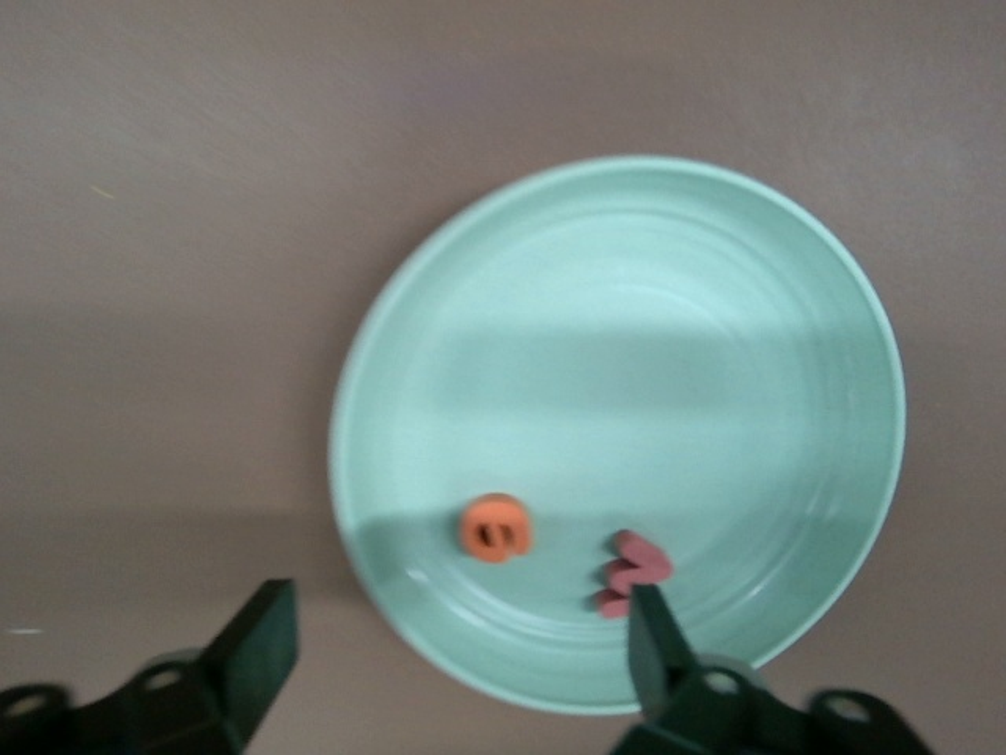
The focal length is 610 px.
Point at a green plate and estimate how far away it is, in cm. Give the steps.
Pixel: (637, 345)
Endpoints: (340, 529), (892, 332)
Size in the image = √((892 - 340)² + (529 - 332)²) = 586 px
Real size ≈ 19.6 cm
Depth = focal length × real size / size in the image = 610 × 19.6 / 586 = 20.4 cm
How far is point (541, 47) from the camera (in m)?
0.199
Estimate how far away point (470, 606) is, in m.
0.228
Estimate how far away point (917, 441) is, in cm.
24.4
